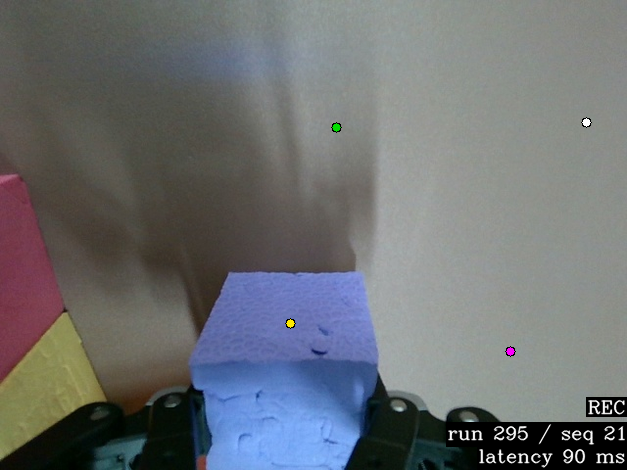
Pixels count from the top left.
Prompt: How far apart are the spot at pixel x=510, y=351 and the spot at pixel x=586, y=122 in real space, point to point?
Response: Around 12.1 cm, point to point.

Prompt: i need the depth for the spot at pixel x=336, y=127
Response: About 14.9 cm from the camera.

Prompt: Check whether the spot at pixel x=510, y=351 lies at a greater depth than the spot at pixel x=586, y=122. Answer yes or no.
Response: yes

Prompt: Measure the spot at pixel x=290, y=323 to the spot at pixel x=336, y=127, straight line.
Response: Roughly 7.7 cm in a straight line.

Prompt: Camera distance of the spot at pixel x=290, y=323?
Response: Close to 12.7 cm.

